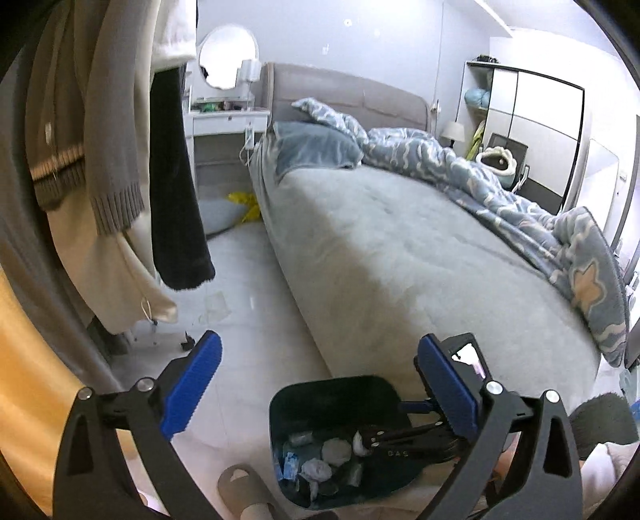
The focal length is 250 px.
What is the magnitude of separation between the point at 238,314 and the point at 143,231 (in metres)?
0.550

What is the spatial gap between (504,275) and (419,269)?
231mm

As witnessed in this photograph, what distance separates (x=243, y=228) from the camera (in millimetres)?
1367

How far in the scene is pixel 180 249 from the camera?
46.3cm

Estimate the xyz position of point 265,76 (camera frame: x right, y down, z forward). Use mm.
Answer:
(-364, -1305, 1304)

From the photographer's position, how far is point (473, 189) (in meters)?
0.761

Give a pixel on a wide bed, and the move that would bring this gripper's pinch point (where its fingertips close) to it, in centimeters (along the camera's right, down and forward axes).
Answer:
[400,248], offset (16.5, -6.8, 34.1)

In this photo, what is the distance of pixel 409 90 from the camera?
5.833ft

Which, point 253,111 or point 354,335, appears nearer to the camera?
point 354,335

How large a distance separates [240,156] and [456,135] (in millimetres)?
2124

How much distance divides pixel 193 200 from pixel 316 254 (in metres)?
0.336

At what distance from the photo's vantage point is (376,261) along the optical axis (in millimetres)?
453

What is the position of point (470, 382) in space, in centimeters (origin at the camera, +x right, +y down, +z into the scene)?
(5.6, 4.3, 6.9)

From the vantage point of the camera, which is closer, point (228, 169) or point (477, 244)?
point (477, 244)

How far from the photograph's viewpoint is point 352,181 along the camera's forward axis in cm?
82.9

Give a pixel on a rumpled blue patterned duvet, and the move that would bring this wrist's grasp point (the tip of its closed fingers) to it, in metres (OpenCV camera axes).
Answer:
(497, 189), offset (0.706, -0.331, 0.614)

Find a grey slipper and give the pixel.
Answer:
[240,486]

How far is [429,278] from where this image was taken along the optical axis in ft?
1.288

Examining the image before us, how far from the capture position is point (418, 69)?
1.666 metres
